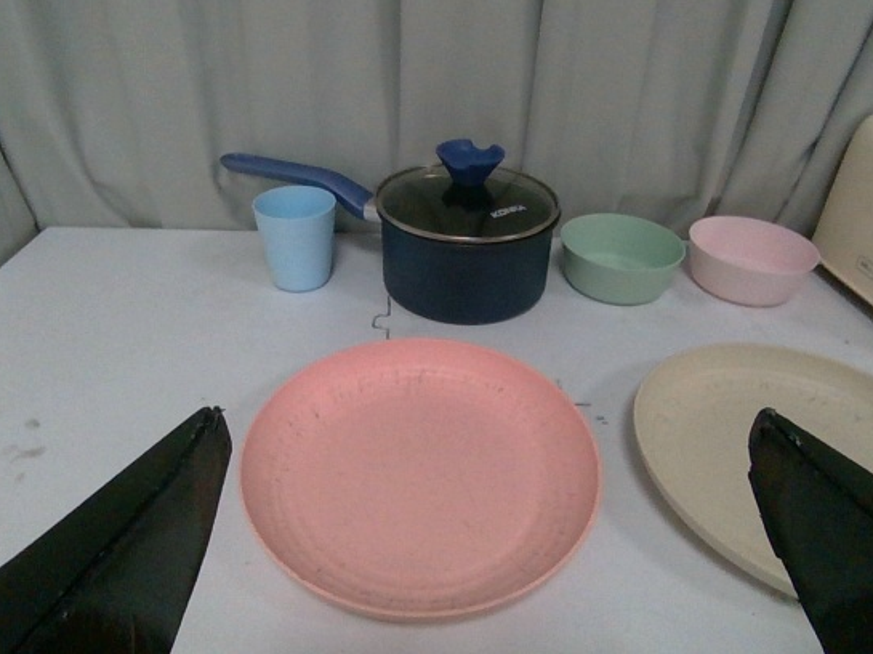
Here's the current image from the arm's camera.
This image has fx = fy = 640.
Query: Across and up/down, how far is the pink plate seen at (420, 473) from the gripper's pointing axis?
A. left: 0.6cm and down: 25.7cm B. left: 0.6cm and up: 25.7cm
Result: A. left: 0.6cm and down: 25.7cm
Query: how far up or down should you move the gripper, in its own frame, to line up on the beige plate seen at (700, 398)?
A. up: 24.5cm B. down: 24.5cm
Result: B. down: 24.5cm
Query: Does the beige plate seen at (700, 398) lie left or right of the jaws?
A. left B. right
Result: B. right
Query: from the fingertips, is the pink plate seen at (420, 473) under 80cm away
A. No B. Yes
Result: B. Yes
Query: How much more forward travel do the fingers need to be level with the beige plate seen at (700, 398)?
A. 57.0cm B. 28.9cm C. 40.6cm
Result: B. 28.9cm
